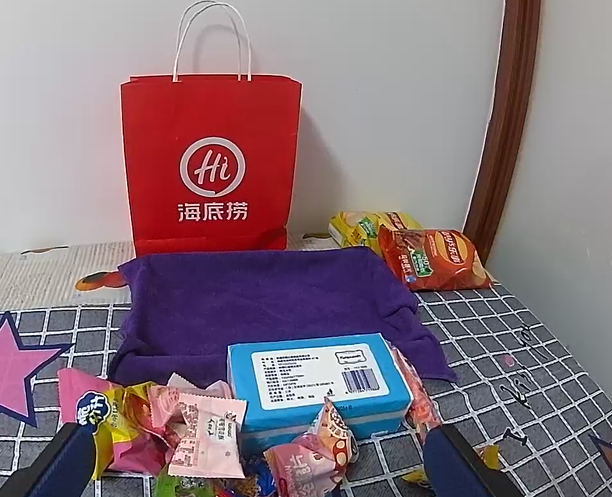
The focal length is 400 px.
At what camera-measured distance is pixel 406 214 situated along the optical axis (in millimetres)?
712

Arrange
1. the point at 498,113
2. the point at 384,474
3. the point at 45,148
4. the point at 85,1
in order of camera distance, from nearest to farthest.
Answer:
the point at 384,474
the point at 85,1
the point at 45,148
the point at 498,113

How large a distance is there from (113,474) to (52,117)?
1.666 feet

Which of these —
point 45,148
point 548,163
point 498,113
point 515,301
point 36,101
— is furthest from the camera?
point 498,113

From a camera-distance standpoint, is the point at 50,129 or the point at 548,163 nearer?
the point at 50,129

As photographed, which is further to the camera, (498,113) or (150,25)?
(498,113)

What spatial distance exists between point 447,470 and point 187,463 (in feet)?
0.681

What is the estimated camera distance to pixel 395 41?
0.610 meters

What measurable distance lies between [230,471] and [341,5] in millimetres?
645

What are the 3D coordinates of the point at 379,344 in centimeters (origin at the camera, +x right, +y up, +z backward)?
(7.4, -9.2, -37.7)

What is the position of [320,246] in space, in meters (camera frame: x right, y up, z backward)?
(0.024, 0.003, -0.678)

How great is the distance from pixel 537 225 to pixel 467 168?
190 millimetres

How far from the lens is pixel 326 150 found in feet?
2.200

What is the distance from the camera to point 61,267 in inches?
20.49

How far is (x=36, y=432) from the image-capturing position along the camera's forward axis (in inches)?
10.78

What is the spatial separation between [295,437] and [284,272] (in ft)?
0.960

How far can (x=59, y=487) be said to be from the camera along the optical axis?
6.6cm

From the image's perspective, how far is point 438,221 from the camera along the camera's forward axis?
2.725 feet

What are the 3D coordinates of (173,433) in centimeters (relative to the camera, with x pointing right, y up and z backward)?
(-10.9, -15.2, -28.7)

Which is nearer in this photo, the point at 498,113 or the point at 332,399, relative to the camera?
the point at 332,399

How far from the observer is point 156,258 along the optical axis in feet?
1.657

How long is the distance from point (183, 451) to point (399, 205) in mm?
645

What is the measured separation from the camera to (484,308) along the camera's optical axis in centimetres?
57.5
